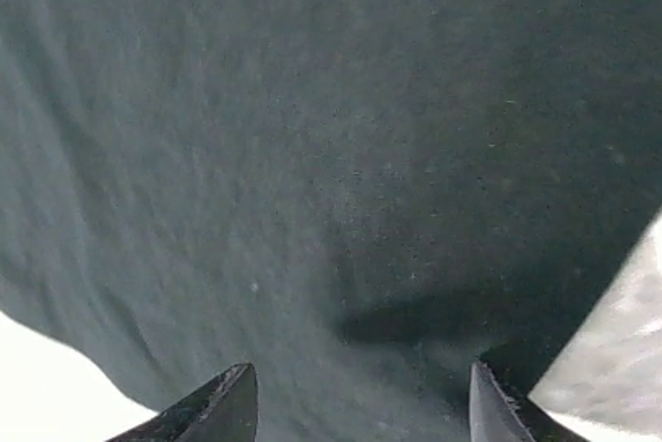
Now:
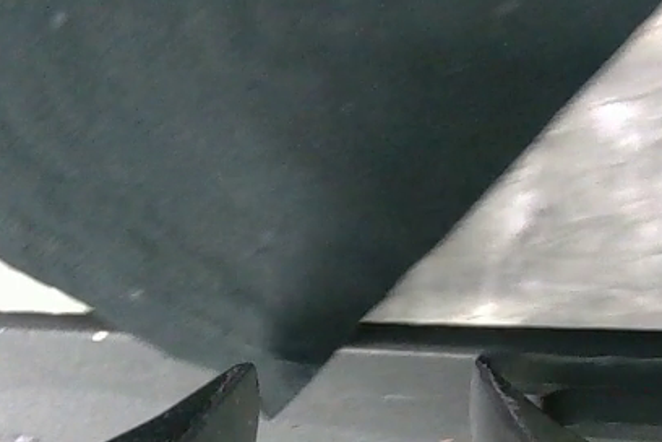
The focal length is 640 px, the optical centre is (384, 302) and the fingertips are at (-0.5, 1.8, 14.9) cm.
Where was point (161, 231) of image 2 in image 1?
[310, 420]
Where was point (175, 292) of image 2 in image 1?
out of view
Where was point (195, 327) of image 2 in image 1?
out of view
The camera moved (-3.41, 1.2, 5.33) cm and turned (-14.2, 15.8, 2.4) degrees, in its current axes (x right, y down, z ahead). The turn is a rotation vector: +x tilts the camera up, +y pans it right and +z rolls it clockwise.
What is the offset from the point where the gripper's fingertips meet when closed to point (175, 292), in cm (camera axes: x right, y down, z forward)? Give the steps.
In image 1: out of view, so can't triangulate
Estimated depth ≈ 15.6 cm
Right of the camera = (x − centre x) × depth / focal length = (175 − 384) × 15.6 / 640 = -5.1 cm
Down from the camera = (y − centre y) × depth / focal length = (292 − 302) × 15.6 / 640 = -0.2 cm
Offset = (right, down, depth) − fingertips = (-5.1, -0.2, 15.6) − (-0.5, 1.8, 14.9) = (-4.6, -2.0, 0.7) cm
Would the fingertips close on that exact spot? no
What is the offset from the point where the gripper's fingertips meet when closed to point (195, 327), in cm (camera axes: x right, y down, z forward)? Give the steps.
In image 1: out of view, so can't triangulate
Estimated depth ≈ 16.5 cm
Right of the camera = (x − centre x) × depth / focal length = (195 − 384) × 16.5 / 640 = -4.9 cm
Down from the camera = (y − centre y) × depth / focal length = (327 − 302) × 16.5 / 640 = 0.6 cm
Offset = (right, down, depth) − fingertips = (-4.9, 0.6, 16.5) − (-0.5, 1.8, 14.9) = (-4.4, -1.2, 1.6) cm
Would the fingertips close on that exact spot? no
